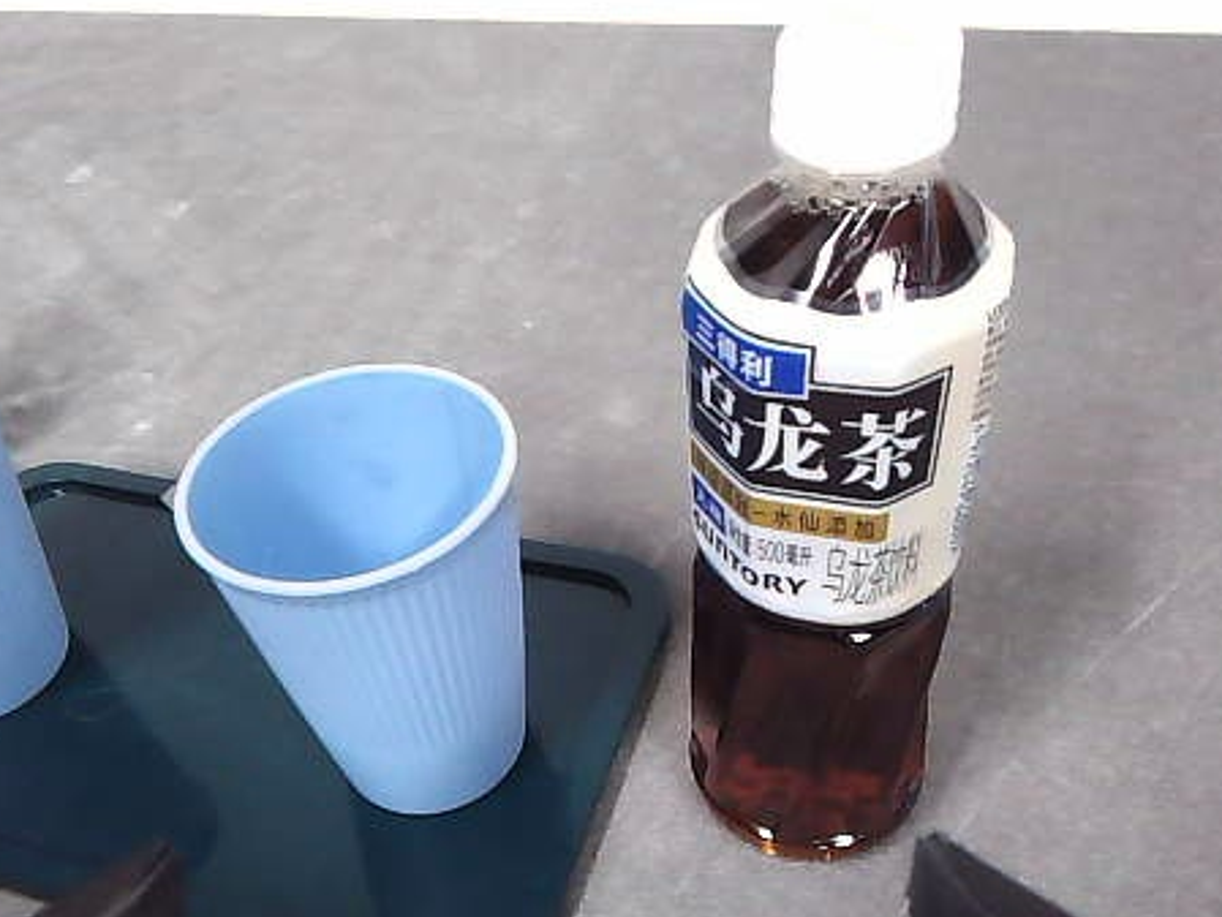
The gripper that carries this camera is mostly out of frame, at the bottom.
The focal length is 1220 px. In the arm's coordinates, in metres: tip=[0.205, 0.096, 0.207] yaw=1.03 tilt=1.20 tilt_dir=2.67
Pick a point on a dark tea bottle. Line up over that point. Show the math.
Dark tea bottle: at (845, 455)
Going straight down, the gripper lands: below the picture
Gap right in the picture ≈ 0.047 m
Gap up in the picture ≈ 0.110 m
Picture right, in the arm's axes = (cos(yaw), sin(yaw)) = (cos(1.03), sin(1.03)) = (0.515, 0.857)
Picture up, in the arm's axes = (-sin(yaw), cos(yaw)) = (-0.857, 0.515)
Move = gap right · picture right + gap up · picture up = 0.047 · (0.515, 0.857) + 0.110 · (-0.857, 0.515) = (-0.070, 0.097) m
Goal = tip + move = (0.205, 0.096) + (-0.070, 0.097) = (0.135, 0.193) m
Distance to move = √((-0.070)² + 0.097²) = 0.120 m
Lined up already (within 0.02 m)? 0.120 ≥ 0.02, so no
